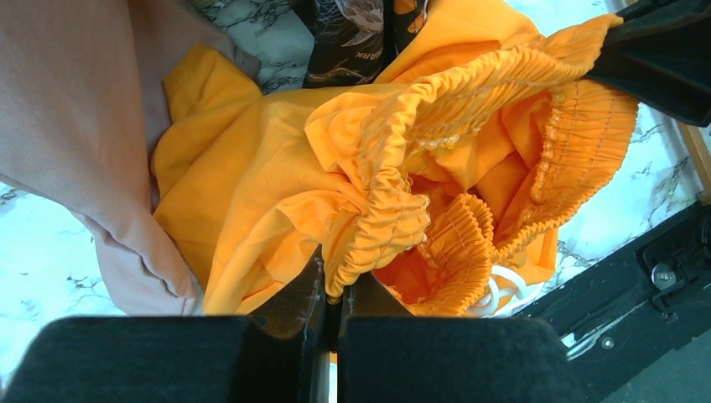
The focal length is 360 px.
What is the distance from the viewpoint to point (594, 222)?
0.389 m

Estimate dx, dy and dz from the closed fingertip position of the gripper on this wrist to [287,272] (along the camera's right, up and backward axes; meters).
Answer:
(-0.028, -0.013, -0.026)

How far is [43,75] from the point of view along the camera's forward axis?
0.446ft

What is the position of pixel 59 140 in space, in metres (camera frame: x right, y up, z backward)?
(-0.114, 0.025, -0.137)

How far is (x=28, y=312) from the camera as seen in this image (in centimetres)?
29.2

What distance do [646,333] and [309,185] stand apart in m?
0.427

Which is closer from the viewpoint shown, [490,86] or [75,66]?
[490,86]

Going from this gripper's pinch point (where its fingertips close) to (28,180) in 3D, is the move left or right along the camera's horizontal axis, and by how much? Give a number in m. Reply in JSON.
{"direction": "left", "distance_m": 0.110}

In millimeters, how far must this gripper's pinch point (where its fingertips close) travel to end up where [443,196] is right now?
100

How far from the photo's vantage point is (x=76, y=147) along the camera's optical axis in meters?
0.148

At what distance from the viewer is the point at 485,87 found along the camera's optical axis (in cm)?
13.8

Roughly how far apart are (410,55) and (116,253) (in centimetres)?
21.1

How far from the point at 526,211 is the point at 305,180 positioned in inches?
5.59

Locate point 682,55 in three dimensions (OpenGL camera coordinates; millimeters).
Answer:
(152, 70, -169)

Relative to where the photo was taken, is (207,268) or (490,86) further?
(207,268)

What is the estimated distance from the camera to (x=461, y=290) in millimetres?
182

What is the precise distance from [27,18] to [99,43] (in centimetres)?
6.1

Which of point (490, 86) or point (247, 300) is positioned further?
point (247, 300)

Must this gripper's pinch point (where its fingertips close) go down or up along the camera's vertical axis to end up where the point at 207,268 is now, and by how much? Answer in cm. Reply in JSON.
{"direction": "down", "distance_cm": 3.3}

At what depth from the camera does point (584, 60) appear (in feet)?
0.595

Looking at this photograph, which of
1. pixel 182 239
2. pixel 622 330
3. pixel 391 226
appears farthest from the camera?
pixel 622 330

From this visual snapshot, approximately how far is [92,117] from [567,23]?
463 millimetres

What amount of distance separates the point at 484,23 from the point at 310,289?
0.722 feet

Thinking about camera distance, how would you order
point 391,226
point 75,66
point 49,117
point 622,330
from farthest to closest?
point 622,330
point 75,66
point 49,117
point 391,226

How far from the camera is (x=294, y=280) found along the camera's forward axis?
10.1 centimetres

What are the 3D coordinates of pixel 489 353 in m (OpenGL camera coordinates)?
(0.011, -0.013, -0.031)

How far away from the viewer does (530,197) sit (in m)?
0.226
